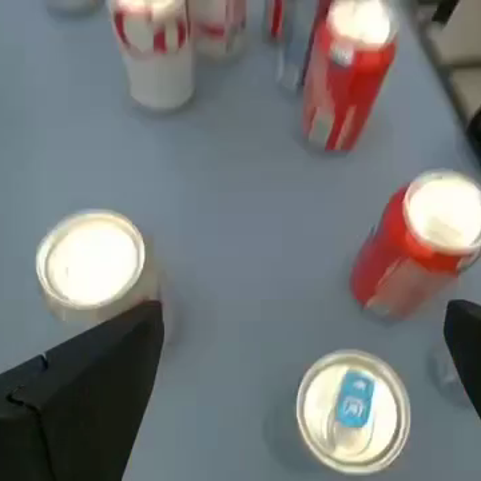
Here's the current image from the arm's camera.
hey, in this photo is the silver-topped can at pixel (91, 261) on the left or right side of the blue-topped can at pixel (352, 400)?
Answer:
left
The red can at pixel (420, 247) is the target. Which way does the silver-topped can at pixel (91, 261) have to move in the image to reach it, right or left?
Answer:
right
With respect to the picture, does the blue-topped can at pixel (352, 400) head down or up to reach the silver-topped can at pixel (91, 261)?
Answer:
up
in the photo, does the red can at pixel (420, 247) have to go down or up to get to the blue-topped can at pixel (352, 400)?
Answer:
down
